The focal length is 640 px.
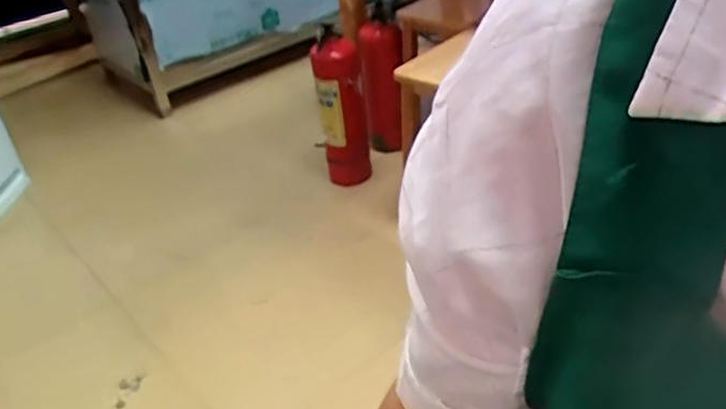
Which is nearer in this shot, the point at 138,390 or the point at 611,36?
the point at 611,36

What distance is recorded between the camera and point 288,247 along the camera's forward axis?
172.3 centimetres

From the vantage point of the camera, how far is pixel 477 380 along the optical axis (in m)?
0.278

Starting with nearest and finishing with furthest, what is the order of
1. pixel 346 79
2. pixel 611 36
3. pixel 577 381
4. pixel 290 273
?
1. pixel 611 36
2. pixel 577 381
3. pixel 290 273
4. pixel 346 79

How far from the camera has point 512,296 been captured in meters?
0.215

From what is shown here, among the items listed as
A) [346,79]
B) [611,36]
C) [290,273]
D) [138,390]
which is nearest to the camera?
[611,36]

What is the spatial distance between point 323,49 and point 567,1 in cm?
164.7

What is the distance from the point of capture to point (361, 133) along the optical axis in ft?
6.587

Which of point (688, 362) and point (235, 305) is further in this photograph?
point (235, 305)

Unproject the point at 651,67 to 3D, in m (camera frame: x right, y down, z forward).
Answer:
(0.082, -0.039, 0.183)

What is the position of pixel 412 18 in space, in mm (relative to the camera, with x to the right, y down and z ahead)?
(159, -593, 2038)

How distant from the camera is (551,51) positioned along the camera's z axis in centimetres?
19.5

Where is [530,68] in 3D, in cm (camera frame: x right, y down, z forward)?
(5.2, -4.2, 19.8)

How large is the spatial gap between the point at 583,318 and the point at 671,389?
0.033m

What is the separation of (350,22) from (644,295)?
5.959 feet

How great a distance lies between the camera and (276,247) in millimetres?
1705

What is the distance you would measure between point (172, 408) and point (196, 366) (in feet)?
0.371

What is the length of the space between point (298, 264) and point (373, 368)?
426mm

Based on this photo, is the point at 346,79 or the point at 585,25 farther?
the point at 346,79

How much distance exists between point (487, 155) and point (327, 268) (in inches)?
60.73

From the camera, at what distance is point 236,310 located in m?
1.550

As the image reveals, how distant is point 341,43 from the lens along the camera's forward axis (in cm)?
183.1

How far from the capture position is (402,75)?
1514 mm
